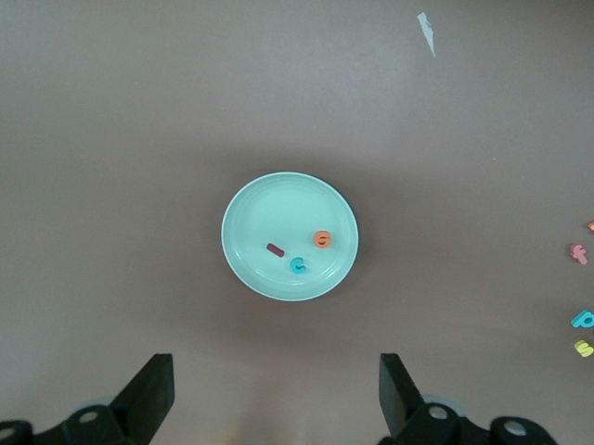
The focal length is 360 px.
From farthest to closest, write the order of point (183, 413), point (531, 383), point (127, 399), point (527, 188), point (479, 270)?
point (183, 413) > point (531, 383) > point (479, 270) > point (527, 188) > point (127, 399)

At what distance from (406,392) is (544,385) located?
632mm

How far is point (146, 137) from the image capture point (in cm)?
51.4

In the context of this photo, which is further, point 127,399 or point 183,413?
point 183,413

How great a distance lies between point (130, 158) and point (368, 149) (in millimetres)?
345

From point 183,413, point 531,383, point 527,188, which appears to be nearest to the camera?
point 527,188

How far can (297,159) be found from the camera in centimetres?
50.8

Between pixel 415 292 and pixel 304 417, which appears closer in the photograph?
pixel 415 292

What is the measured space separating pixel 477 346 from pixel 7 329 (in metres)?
0.811

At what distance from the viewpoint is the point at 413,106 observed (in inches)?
18.65

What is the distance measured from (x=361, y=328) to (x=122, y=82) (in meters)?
0.511

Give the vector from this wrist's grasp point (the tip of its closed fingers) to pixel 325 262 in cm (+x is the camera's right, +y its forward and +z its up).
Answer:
(4.9, 37.8, 0.8)

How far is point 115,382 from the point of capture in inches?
25.84

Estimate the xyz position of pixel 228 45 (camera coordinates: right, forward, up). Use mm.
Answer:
(-93, 468, 237)

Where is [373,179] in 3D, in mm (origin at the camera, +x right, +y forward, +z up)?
(104, 508, 67)

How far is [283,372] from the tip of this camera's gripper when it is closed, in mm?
494

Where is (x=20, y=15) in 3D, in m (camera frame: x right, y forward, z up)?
(-0.371, 0.477, 0.281)

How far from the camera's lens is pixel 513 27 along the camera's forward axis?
43.7cm

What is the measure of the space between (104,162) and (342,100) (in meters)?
0.358

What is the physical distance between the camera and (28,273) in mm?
599

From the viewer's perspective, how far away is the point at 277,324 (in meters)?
0.592

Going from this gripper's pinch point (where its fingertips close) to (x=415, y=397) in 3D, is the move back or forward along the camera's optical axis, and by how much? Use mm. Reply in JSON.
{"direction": "back", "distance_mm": 49}

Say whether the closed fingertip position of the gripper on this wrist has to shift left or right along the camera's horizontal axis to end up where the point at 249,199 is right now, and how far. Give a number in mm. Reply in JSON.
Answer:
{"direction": "left", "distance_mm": 63}

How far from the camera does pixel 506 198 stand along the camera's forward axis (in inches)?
19.73

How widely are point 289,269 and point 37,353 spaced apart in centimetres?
50.1

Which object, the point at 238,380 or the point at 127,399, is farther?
the point at 238,380

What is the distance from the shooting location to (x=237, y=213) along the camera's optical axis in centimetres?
52.5
